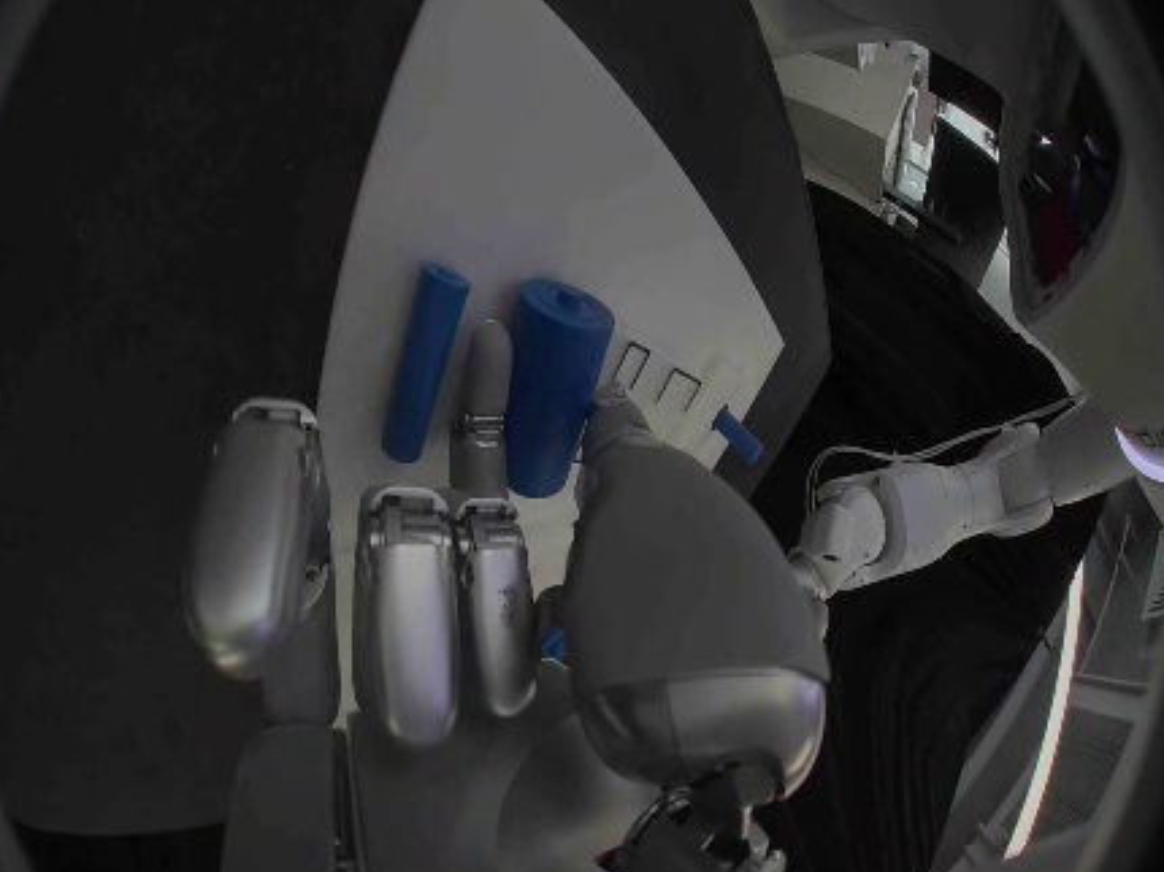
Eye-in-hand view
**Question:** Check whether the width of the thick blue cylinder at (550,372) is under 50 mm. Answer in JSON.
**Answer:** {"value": true}

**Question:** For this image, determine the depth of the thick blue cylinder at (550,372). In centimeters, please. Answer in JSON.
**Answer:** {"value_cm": 11.5}

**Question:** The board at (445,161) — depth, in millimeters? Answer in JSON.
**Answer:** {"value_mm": 87}

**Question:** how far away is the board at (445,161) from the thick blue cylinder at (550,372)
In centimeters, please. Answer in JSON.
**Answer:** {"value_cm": 6.0}

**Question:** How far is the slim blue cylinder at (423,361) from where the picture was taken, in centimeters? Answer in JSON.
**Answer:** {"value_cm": 10.1}

